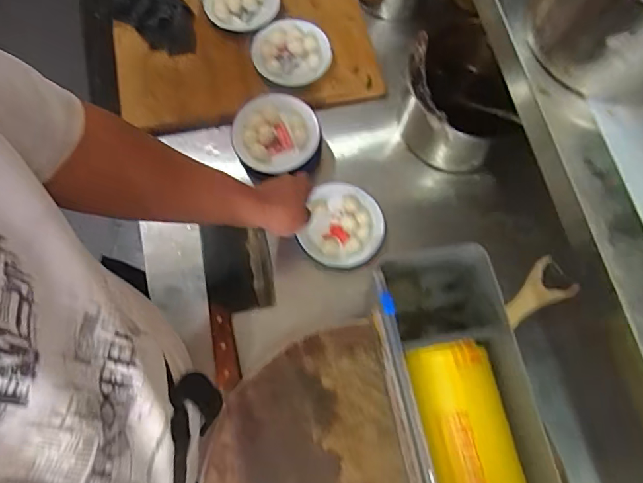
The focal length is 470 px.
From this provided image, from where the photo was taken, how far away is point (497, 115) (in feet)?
2.524

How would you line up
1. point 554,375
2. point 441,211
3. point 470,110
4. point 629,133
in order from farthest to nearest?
point 441,211 → point 470,110 → point 554,375 → point 629,133

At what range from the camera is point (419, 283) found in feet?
2.104

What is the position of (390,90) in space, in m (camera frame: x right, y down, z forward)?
(0.120, -0.264, 0.841)

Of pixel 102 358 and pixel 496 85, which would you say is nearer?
pixel 102 358

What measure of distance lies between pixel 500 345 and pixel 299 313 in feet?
1.075

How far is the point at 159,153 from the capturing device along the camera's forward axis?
1.506 ft

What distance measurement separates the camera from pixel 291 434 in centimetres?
56.7

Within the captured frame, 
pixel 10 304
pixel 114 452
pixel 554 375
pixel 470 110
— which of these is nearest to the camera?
pixel 10 304

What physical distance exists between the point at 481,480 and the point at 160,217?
42.5cm

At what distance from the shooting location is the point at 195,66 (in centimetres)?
79.2

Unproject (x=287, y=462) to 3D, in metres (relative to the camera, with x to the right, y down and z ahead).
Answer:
(-0.041, 0.260, 0.555)

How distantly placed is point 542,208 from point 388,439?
434mm

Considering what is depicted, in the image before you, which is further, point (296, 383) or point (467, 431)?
point (296, 383)

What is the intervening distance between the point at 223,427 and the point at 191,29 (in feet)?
2.091

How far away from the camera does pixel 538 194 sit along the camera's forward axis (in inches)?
29.91

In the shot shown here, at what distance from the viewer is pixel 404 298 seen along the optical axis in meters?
0.642

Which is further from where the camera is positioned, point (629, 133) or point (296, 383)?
point (296, 383)

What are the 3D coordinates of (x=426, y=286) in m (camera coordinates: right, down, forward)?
(0.137, 0.059, 0.636)

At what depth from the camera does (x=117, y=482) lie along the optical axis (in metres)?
0.292

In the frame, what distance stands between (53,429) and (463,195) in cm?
74.2

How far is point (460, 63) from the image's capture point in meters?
0.867

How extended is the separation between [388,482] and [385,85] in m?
0.600
